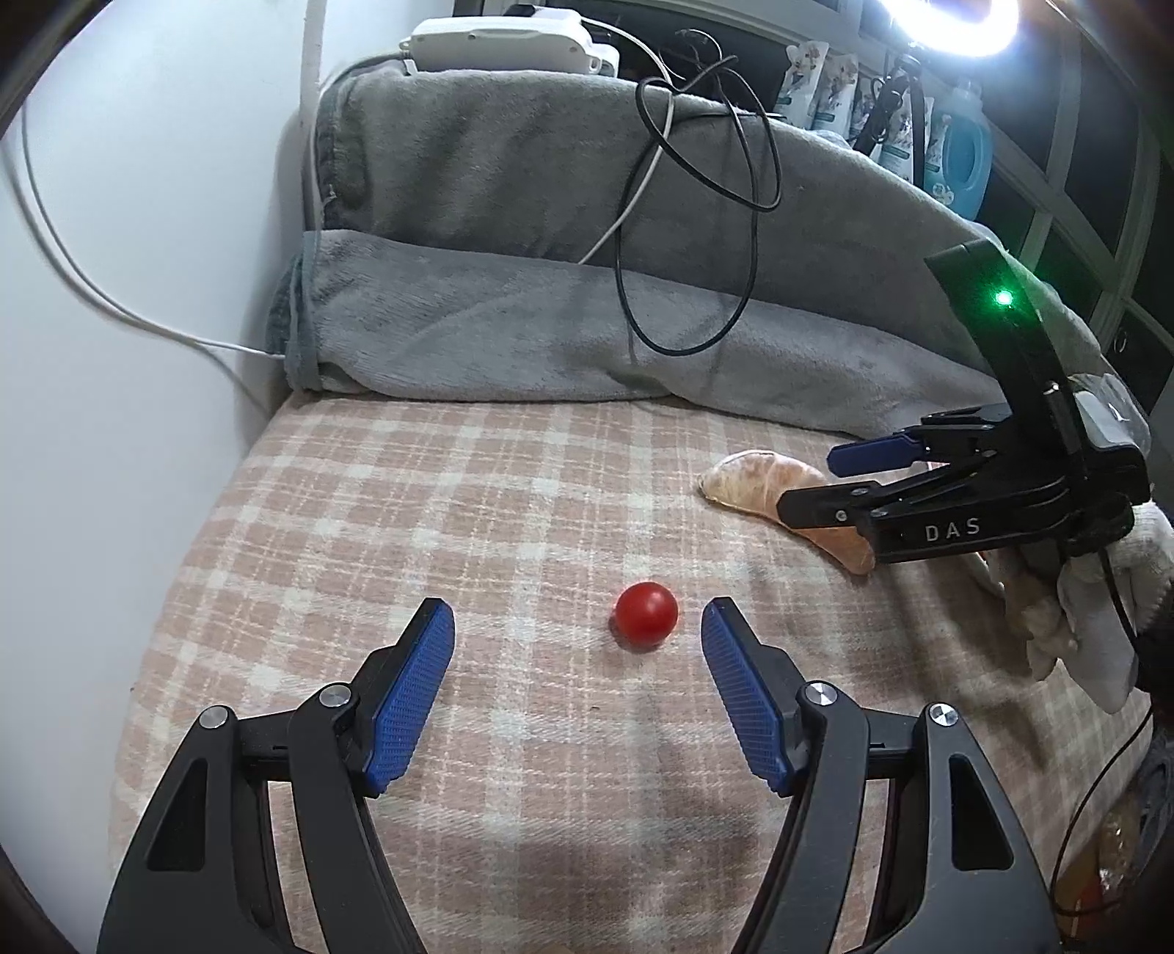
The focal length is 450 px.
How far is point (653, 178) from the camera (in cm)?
23.0
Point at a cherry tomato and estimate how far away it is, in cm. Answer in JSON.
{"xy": [646, 615], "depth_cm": 16.7}
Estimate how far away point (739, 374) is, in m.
0.27
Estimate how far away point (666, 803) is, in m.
0.13
